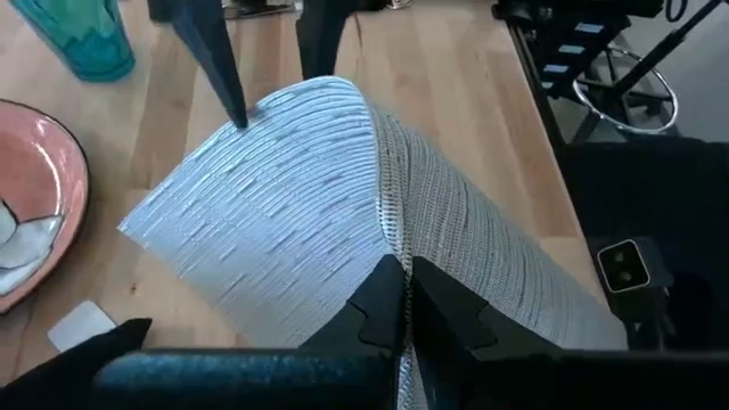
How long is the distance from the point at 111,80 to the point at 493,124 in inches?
16.51

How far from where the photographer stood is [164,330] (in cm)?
28.2

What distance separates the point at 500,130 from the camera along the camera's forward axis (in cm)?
44.0

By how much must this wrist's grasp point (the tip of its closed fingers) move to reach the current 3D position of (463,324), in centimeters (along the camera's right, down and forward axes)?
(0.7, 0.1, -4.5)

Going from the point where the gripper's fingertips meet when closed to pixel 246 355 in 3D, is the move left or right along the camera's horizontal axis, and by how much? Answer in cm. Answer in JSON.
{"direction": "left", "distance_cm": 2.1}

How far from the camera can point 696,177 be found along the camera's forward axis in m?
0.788

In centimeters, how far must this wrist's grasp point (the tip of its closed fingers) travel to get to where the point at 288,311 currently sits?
12.9

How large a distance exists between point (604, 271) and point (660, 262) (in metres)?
0.048

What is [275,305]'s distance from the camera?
0.219 meters

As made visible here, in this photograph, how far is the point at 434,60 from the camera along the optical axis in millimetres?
474

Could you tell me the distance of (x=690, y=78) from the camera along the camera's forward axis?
1507mm

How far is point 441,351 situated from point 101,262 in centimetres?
32.2

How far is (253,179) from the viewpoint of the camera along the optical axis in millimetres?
205

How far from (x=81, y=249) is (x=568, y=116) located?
165.4 cm

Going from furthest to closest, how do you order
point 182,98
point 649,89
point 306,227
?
point 649,89, point 182,98, point 306,227

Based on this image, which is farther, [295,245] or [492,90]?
[492,90]

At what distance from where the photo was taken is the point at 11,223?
287 mm

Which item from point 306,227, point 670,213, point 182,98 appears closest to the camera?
point 306,227

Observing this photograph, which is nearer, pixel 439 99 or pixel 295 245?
pixel 295 245

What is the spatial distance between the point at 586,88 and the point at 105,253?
179.3 centimetres

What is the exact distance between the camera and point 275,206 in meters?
0.206

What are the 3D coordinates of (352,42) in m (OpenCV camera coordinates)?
(-0.019, -0.209, 0.462)

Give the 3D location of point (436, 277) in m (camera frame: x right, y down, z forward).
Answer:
(0.016, 0.016, 0.088)

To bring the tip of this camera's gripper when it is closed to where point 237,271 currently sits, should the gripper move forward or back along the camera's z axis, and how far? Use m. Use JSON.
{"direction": "forward", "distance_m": 0.107}

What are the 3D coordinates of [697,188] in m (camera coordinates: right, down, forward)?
(0.697, -0.043, 0.770)

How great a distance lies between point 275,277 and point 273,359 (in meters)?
0.187
